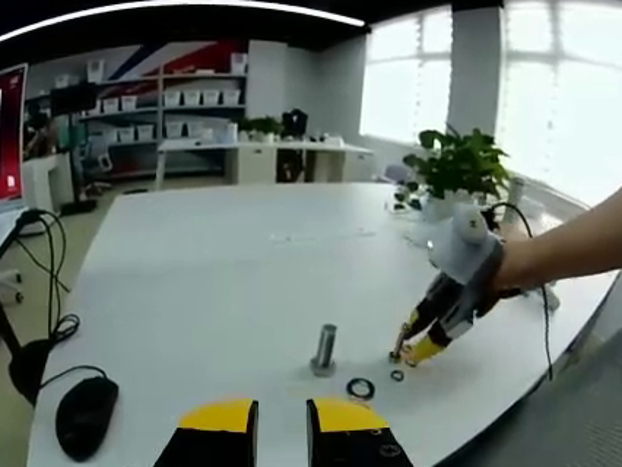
how far away is the surface at (x=346, y=267) from the camera in this shot
Tell me briefly.
The surface at (x=346, y=267) has a depth from the camera of 64.9 centimetres.
how far away is the surface at (x=186, y=88) from the camera in this shot
Tell me briefly.
The surface at (x=186, y=88) has a depth from the camera of 498.0 centimetres.
how far away is the surface at (x=359, y=225) from the camera in this shot
Tell me briefly.
The surface at (x=359, y=225) has a depth from the camera of 91.6 centimetres.
how far away is the surface at (x=227, y=178) from the camera in this shot
Tell me briefly.
The surface at (x=227, y=178) has a depth from the camera of 412.3 centimetres.
